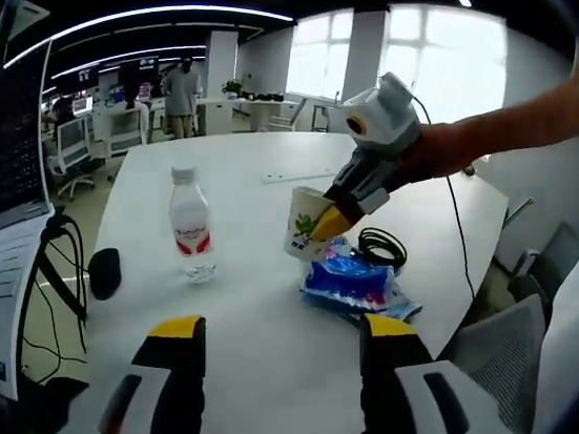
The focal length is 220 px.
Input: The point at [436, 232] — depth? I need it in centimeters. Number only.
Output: 51.6
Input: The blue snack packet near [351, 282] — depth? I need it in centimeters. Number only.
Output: 30.7
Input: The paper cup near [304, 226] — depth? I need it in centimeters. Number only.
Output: 25.5
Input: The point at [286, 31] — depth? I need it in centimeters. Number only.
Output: 385.9
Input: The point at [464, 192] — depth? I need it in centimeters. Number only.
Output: 89.2
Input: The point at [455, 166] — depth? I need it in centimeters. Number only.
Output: 20.7
